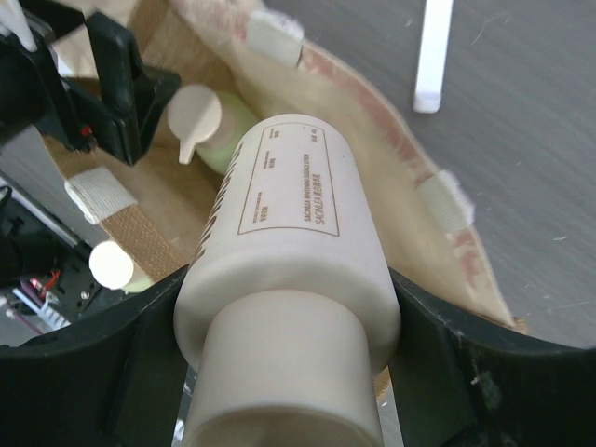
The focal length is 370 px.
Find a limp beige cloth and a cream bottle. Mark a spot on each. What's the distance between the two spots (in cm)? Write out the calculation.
Limp beige cloth: at (191, 37), depth ≈ 28.3 cm
Cream bottle: at (286, 314), depth ≈ 9.4 cm
Gap across the image ≈ 18.7 cm
Depth gap = 28.3 − 9.4 = 18.9 cm
Straight-line distance = √(gap across the image² + depth gap²) = √(18.7² + 18.9²) = 26.6 cm
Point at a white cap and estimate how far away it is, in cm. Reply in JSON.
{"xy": [284, 379], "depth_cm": 7.9}
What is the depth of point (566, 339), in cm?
43.7
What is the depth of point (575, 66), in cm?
41.8
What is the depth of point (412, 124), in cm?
44.8
